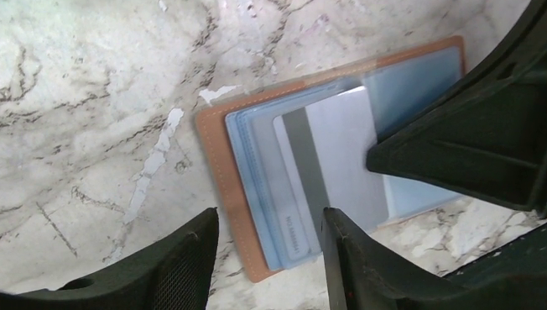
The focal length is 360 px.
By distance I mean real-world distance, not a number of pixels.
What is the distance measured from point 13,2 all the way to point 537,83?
21.4cm

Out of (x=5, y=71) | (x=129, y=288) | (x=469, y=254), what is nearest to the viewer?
(x=129, y=288)

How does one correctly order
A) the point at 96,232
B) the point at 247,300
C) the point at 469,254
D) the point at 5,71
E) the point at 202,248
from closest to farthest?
1. the point at 202,248
2. the point at 5,71
3. the point at 96,232
4. the point at 247,300
5. the point at 469,254

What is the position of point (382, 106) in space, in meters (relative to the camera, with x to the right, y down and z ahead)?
(0.061, -0.027, 0.203)

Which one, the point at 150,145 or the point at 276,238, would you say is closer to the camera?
the point at 150,145

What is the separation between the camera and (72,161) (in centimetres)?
17.0

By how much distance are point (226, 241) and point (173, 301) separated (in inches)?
4.52

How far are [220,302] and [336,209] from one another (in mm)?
111

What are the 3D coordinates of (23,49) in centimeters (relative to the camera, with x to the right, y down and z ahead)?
(-10.3, -4.3, 15.5)

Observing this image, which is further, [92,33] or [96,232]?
[96,232]

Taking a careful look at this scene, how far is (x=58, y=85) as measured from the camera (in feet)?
0.53

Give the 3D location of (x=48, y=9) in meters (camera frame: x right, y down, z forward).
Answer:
(-0.092, -0.059, 0.154)

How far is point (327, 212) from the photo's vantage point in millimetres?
135

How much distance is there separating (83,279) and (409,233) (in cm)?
21.1

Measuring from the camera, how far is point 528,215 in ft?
0.88

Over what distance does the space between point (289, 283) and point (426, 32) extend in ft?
0.55

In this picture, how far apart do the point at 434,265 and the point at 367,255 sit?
0.20 meters

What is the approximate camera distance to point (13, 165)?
16.4cm

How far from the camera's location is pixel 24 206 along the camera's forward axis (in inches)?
6.65

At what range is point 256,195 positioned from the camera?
0.630 feet

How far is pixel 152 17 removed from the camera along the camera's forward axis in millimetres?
165

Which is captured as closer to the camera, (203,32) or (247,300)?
(203,32)

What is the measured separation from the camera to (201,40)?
0.17 metres
